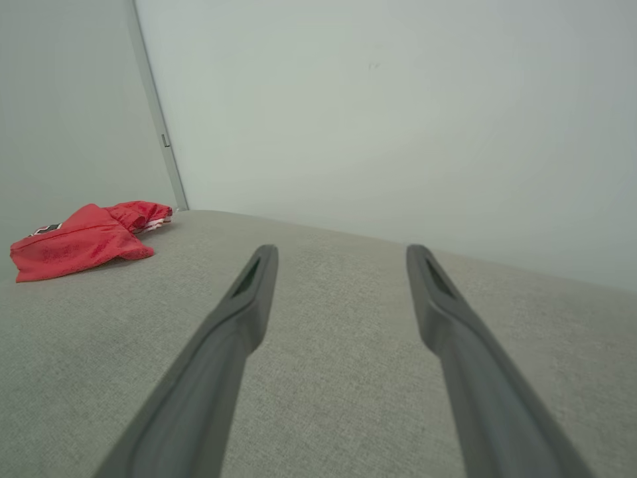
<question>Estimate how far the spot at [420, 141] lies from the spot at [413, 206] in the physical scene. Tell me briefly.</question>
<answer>Straight line: 12.3 cm.</answer>
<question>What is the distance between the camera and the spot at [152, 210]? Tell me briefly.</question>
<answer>Somewhere near 55.5 cm.</answer>
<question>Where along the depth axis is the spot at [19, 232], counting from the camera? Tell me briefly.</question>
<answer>About 72.2 cm.</answer>
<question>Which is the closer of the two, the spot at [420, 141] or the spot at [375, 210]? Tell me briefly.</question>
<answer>The spot at [420, 141].</answer>
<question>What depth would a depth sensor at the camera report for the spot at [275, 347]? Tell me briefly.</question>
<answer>It's 28.7 cm away.</answer>
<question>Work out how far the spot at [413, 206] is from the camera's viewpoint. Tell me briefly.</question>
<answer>62.1 cm.</answer>
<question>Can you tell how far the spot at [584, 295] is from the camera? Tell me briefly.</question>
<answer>That's 32.9 cm.</answer>
